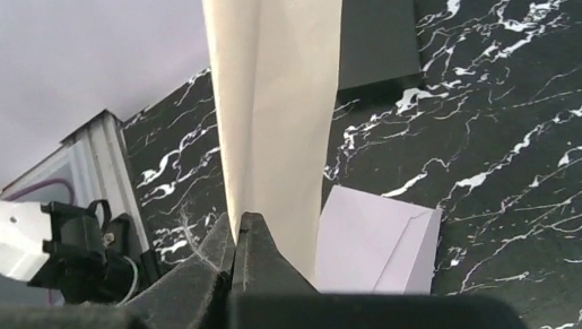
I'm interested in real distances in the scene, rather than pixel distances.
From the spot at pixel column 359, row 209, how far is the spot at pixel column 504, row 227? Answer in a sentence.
The straight-line distance between the spot at pixel column 359, row 209 and the spot at pixel column 504, row 227 is 0.139m.
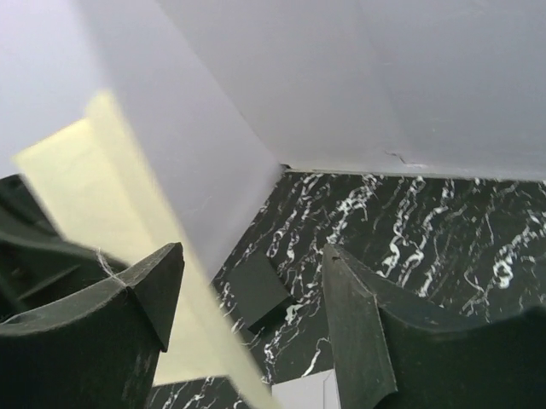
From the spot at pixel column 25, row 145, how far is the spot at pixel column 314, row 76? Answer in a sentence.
The straight-line distance between the spot at pixel column 25, row 145 and the spot at pixel column 314, row 76 is 0.538m.
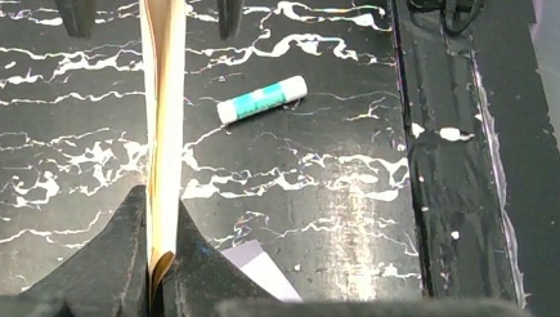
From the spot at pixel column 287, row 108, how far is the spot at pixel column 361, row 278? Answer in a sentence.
The straight-line distance between the spot at pixel column 287, row 108 and the spot at pixel column 361, row 278 is 0.162m.
